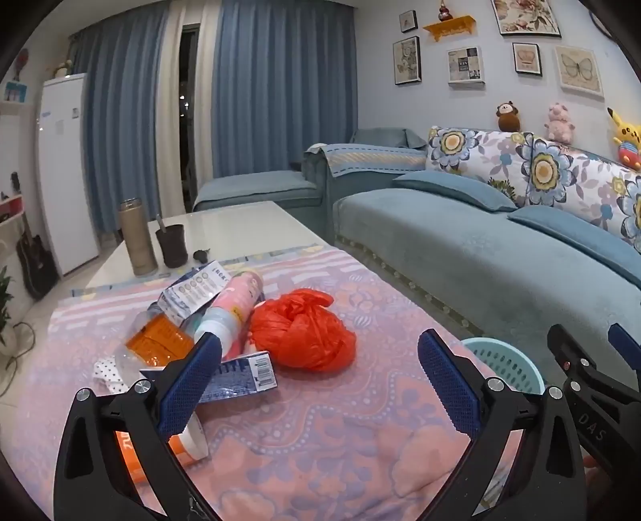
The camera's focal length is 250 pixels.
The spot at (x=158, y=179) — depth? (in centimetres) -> 176.1 cm
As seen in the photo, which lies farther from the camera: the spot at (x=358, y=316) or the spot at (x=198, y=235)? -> the spot at (x=198, y=235)
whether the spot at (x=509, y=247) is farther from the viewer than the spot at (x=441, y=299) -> no
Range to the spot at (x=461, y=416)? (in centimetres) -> 6.3 cm
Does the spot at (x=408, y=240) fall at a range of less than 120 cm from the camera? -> yes
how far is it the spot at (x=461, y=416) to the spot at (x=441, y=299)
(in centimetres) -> 71.1 cm
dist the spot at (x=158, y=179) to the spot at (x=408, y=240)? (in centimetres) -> 211.1 cm
